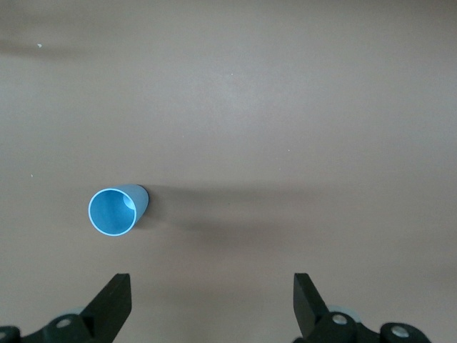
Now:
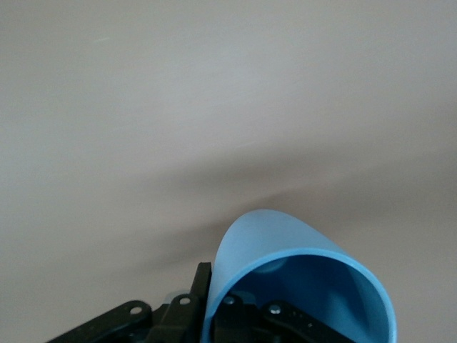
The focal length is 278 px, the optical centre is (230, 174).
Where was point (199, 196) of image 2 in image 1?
[253, 163]
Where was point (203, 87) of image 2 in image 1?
[274, 108]
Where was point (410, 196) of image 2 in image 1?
[361, 196]
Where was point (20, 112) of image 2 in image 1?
[175, 91]
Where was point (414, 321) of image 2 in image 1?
[345, 268]
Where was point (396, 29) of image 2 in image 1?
[376, 109]
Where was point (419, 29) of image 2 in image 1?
[387, 113]
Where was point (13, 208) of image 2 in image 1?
[150, 140]
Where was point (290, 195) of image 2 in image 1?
[300, 177]
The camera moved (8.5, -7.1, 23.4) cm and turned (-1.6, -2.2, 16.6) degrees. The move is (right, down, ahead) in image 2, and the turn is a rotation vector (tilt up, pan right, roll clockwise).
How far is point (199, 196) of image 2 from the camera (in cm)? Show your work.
Same point in image 1: (253, 163)
Lens distortion: small
Without the rotation = (253, 163) rotated by (1.6, 2.2, -16.6) degrees = (258, 148)
Shift in x = 258 - 199 = 59 px
Pixels from centre = 258 - 230 = 28 px
Depth = (focal length · move right - pixels from centre · move ahead) / shift = (278 · 8.5 - 28 · 23.4) / 59 = (2363 - 655.2) / 59 = 1707.8 / 59 = 28.9 cm
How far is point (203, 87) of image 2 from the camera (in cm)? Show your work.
Same point in image 1: (274, 108)
Lens distortion: small
Without the rotation = (274, 108) rotated by (1.6, 2.2, -16.6) degrees = (263, 88)
Shift in x = 263 - 203 = 60 px
Pixels from centre = 263 - 230 = 33 px
Depth = (focal length · move right - pixels from centre · move ahead) / shift = (278 · 8.5 - 33 · 23.4) / 60 = (2363 - 772.2) / 60 = 1590.8 / 60 = 26.5 cm
